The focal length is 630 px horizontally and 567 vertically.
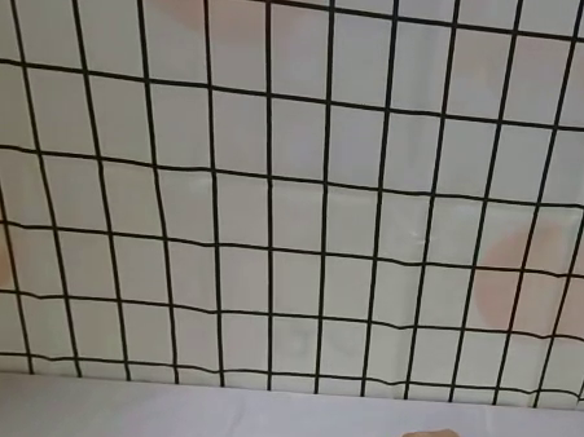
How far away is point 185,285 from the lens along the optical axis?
0.690 meters

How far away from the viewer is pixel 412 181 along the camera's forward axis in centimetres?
59.5

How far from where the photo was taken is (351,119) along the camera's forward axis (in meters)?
0.583

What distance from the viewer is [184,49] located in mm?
587

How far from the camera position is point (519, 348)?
647 mm

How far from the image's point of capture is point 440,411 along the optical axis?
684 mm

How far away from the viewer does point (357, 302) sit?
663 millimetres

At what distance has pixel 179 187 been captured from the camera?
64.3 centimetres

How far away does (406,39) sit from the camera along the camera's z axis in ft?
1.781
